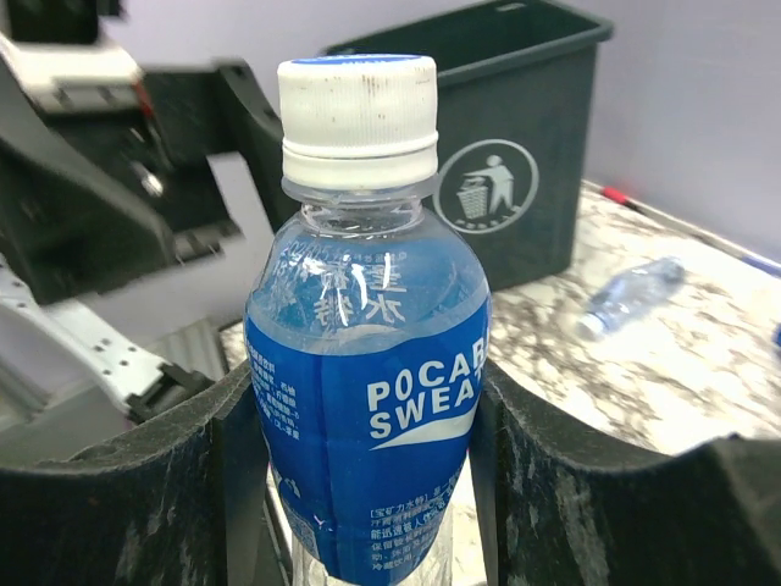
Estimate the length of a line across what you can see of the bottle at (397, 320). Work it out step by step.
Actual size ≈ 5.1 cm
Edge pixels: (245, 320), (488, 320)
Apparent size = 488 − 245 = 243 px
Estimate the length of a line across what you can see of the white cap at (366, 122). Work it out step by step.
Actual size ≈ 2.9 cm
Edge pixels: (282, 124), (434, 121)
Apparent size = √((434 − 282)² + (124 − 121)²) = 152 px
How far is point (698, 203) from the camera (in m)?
0.730
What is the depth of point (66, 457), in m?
0.679
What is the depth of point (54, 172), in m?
0.166
